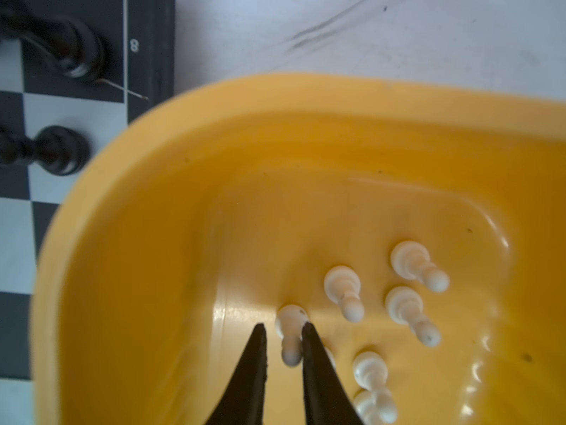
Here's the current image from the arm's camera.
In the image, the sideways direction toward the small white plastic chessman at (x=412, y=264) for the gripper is right.
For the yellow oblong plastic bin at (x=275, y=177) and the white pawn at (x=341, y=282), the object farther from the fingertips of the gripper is the yellow oblong plastic bin.
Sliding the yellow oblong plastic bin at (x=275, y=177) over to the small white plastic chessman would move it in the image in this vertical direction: down.
